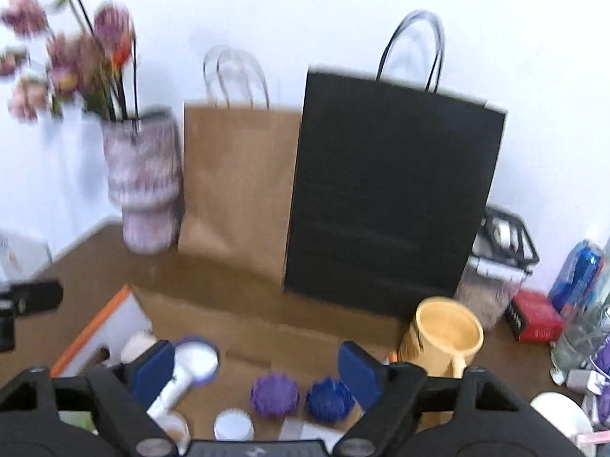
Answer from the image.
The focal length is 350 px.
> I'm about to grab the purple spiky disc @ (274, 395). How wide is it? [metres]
0.054 m
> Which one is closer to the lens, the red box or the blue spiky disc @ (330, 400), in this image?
the blue spiky disc
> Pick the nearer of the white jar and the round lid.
the white jar
